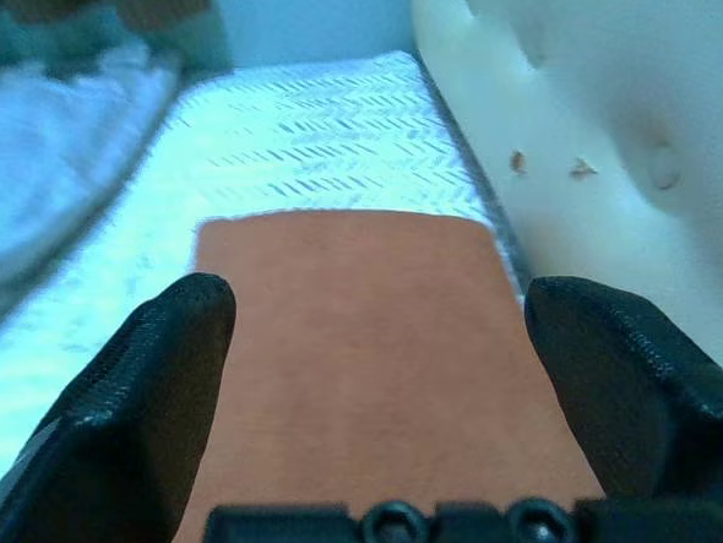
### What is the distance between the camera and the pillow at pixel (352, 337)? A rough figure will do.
274 millimetres

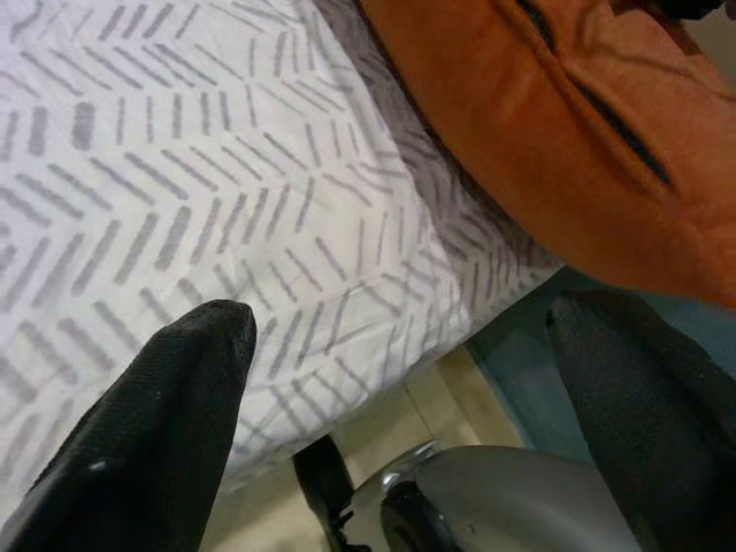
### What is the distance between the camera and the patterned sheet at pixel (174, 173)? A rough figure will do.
238 millimetres

